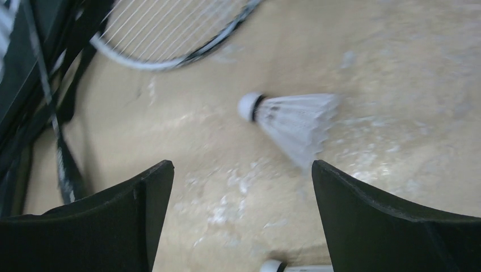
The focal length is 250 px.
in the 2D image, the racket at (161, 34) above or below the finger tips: above
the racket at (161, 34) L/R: left
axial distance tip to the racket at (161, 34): 14.8 centimeters
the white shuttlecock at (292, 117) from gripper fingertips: 9.2 centimeters
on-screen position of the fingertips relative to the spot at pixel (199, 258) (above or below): above
